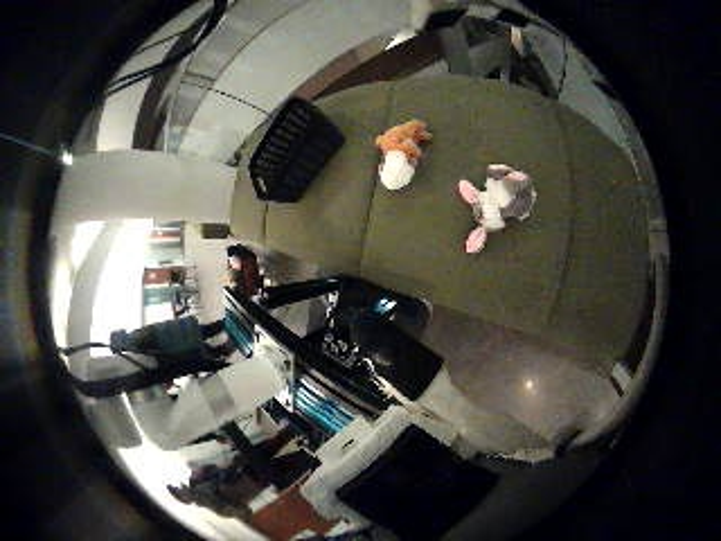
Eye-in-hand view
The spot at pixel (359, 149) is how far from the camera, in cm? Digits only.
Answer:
47.8
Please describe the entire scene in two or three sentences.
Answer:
A circular fisheye image shows an indoor space with an olive-green upholstered surface, on which rest a black slatted container, an orange and white plush toy, and a grey plush toy with pink ears. Black and white mechanical equipment occupies the lower part of the view. A bright area is visible on the left side, and the edges of the image are dark.
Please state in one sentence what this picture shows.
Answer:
The picture is a fisheye view of two plush toys and a black slatted container on an olive-green padded surface, with mechanical equipment in the lower part of the view.
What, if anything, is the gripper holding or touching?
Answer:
The gripper does not appear to be holding or touching any object.
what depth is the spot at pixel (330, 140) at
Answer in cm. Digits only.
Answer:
45.8
